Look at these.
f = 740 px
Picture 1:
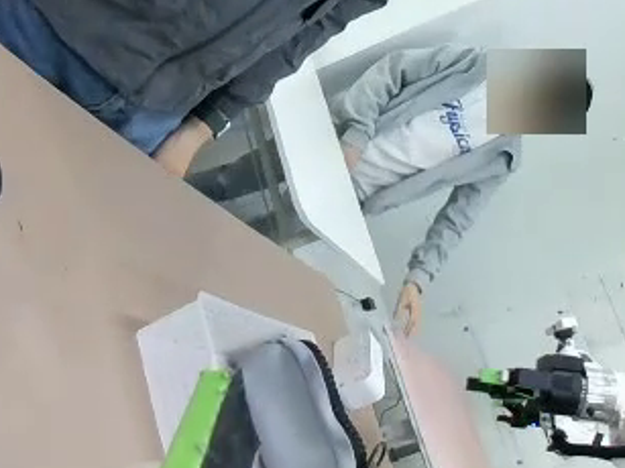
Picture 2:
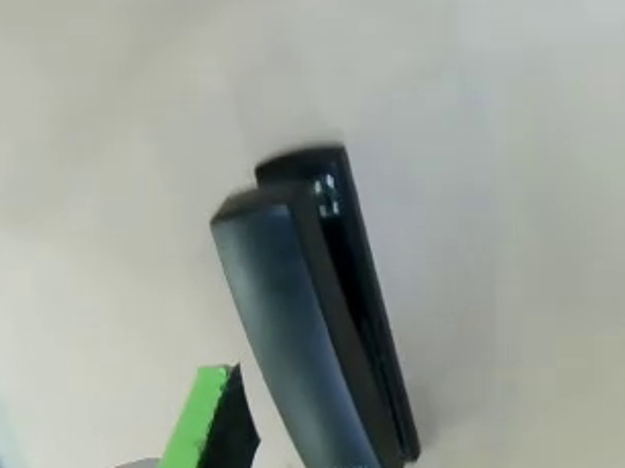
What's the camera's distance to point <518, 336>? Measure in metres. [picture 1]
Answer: It's about 3.42 m away.
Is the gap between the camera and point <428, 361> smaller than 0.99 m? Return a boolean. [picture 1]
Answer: false
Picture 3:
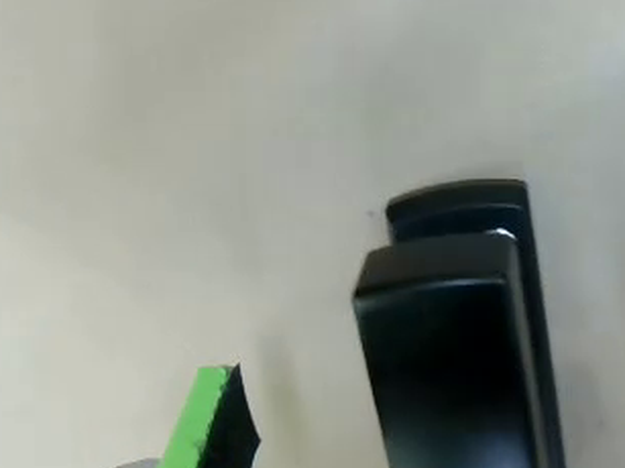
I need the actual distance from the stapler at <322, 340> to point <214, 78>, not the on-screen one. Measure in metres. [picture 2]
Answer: About 0.10 m, straight-line.
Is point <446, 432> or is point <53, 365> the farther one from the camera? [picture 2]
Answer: The farther one is point <53, 365>.
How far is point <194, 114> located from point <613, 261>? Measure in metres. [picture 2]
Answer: approx 0.16 m
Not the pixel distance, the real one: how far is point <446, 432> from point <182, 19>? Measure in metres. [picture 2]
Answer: About 0.18 m.
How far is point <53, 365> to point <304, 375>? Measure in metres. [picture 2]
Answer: Best guess: 0.15 m.
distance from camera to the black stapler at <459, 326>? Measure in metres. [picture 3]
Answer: 0.12 m or so.
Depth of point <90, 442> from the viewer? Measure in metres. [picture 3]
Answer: It's about 0.21 m away.
